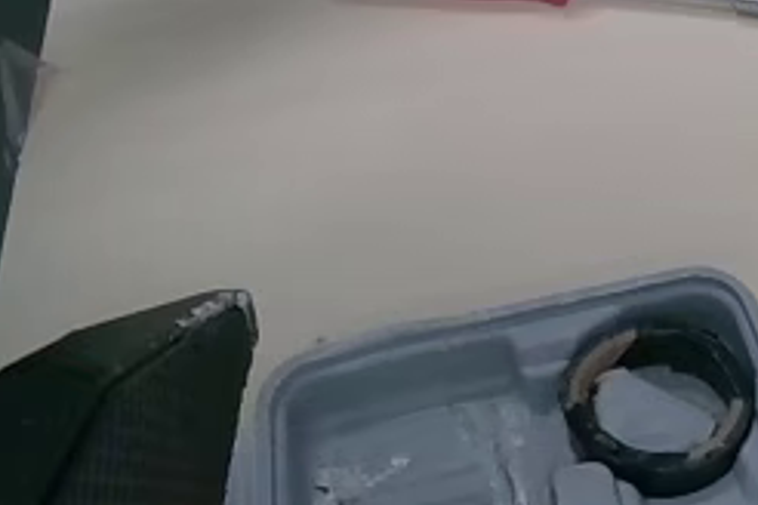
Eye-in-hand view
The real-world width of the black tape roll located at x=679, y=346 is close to 48 millimeters.
